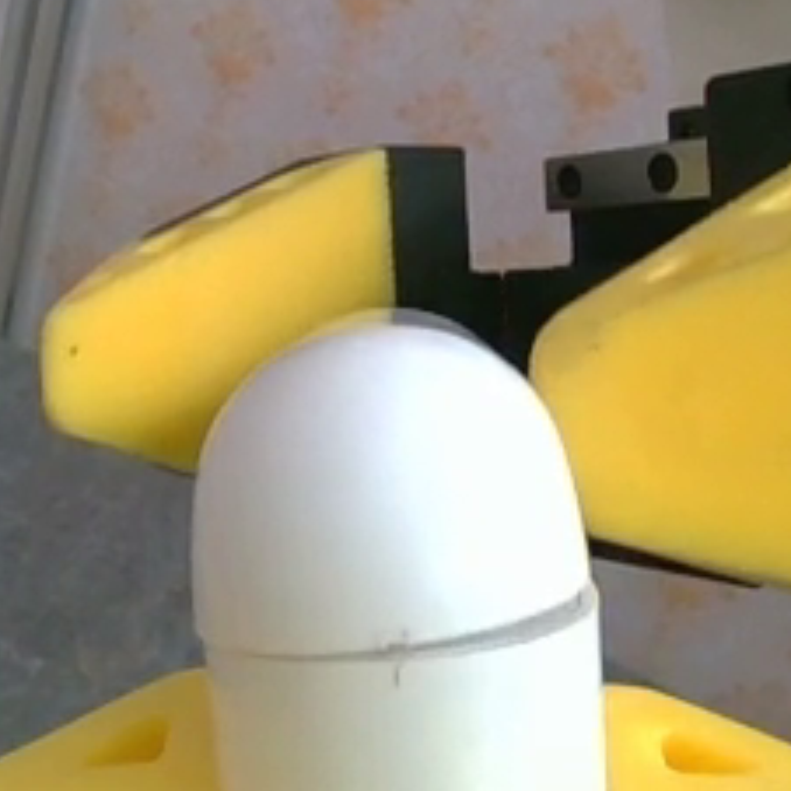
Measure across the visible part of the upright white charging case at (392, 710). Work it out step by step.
Physical span ~ 1.9 cm
Edge pixels: (213, 733), (599, 685)
Span in pixels = sqrt((599 - 213)**2 + (733 - 685)**2) = 389 px
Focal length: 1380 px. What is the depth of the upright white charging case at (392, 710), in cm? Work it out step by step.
Depth = focal length * physical span / span in pixels = 1380 * 1.9 / 389 = 6.7 cm
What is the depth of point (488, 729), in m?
0.065
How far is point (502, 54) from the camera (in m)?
0.748
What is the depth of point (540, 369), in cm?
9.9
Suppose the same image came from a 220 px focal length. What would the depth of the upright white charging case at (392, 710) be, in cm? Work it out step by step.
Depth = focal length * physical span / span in pixels = 220 * 1.9 / 389 = 1.1 cm
